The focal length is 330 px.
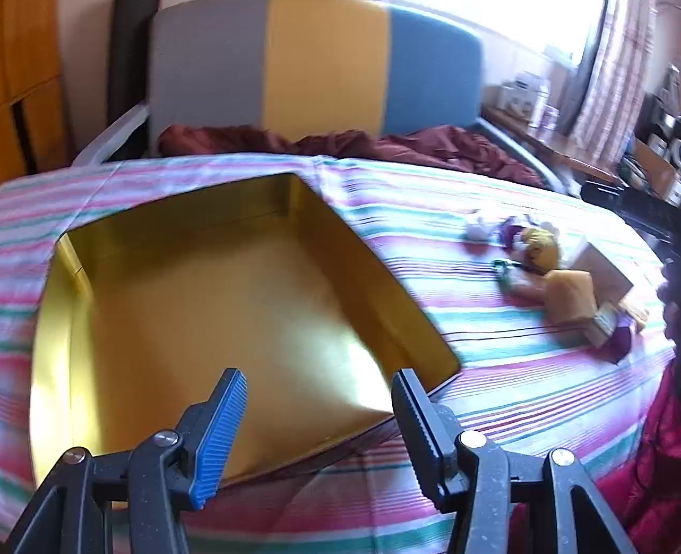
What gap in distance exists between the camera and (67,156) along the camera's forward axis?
0.917 m

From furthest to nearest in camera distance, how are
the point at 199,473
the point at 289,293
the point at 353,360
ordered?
the point at 289,293 > the point at 353,360 > the point at 199,473

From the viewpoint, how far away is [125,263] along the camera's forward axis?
0.289 metres

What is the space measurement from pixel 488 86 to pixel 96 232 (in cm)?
161.2

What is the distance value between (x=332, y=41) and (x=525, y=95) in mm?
892

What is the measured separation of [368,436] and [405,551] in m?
0.085

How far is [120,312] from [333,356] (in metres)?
0.196

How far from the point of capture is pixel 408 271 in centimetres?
33.7

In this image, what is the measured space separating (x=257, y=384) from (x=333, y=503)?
10.2 cm

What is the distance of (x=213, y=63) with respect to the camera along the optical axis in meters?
0.776

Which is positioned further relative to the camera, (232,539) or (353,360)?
(353,360)

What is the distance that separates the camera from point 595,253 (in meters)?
0.321

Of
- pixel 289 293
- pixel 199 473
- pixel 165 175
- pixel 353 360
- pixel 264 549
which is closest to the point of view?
pixel 199 473

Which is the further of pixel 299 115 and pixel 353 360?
pixel 299 115

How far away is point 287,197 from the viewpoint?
364mm

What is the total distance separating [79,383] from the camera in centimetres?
18.9

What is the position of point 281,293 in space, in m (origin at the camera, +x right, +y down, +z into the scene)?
(-0.053, 0.015, 0.291)

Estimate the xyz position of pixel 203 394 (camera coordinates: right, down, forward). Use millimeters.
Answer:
(-98, 85, 211)

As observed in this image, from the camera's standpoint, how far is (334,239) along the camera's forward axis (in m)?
0.316

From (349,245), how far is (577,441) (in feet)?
0.933

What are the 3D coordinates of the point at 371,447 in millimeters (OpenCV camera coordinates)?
(22, 112, 194)

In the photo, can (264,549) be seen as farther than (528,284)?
No

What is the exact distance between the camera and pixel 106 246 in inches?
11.16
